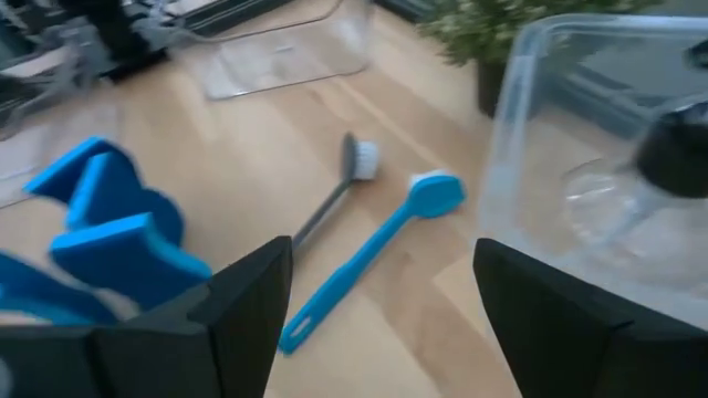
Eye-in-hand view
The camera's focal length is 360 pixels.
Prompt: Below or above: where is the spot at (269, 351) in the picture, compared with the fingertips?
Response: Below.

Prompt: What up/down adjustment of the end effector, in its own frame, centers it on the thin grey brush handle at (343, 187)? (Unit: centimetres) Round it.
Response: 6cm down.

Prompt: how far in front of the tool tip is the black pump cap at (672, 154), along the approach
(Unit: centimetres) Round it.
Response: 3cm.

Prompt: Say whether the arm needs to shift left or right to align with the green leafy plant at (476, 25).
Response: Right.

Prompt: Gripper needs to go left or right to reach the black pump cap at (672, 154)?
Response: Right.

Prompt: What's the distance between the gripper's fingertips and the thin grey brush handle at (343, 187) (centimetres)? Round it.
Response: 23cm.

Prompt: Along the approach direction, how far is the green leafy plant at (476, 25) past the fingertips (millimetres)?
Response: 195mm.

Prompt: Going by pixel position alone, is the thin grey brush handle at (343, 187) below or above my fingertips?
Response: Above.

